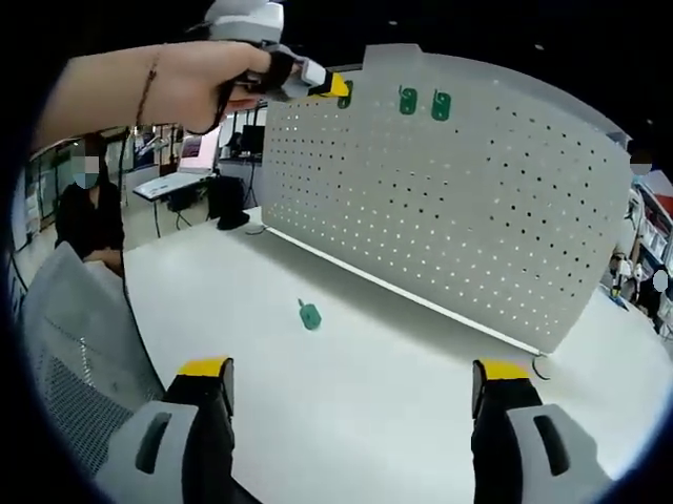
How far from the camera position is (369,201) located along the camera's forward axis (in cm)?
36.0

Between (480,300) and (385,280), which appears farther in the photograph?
(385,280)

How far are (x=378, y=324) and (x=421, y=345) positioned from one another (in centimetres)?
7.1

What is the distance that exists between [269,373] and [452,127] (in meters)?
0.39

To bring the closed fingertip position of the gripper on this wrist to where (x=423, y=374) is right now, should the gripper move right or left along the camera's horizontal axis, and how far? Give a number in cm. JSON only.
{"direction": "right", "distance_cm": 8.1}

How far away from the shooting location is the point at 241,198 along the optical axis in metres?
2.35

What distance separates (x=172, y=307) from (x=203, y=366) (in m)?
0.28

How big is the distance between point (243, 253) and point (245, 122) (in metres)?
5.15

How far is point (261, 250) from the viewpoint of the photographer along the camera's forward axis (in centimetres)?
45.9

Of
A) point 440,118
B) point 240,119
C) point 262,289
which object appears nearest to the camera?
point 440,118

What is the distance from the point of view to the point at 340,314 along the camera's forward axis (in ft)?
1.06

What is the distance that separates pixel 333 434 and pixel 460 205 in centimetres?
32.0

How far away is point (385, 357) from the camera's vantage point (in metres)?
0.26

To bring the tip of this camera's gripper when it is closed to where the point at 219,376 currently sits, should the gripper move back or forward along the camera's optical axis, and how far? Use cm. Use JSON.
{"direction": "back", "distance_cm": 5.1}

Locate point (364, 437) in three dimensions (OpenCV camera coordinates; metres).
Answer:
(0.014, 0.175, 0.166)

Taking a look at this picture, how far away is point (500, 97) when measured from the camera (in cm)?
18.5

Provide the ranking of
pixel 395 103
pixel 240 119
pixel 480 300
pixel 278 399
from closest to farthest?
pixel 278 399 < pixel 395 103 < pixel 480 300 < pixel 240 119

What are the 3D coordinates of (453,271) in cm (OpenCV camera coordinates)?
(16.0, 2.0, 31.7)

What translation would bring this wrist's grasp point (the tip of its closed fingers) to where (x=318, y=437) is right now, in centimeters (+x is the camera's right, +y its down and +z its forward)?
(-4.2, 11.6, 3.3)

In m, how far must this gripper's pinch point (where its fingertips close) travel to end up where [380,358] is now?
0.15

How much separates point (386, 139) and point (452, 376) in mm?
352

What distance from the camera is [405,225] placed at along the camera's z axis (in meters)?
0.34

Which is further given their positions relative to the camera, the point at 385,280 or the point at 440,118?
the point at 385,280

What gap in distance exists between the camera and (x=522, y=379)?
65 mm

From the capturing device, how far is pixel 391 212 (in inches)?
13.60

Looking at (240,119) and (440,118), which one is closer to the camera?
(440,118)

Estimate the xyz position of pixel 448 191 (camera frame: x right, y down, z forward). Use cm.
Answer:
(13.9, -9.5, 28.2)
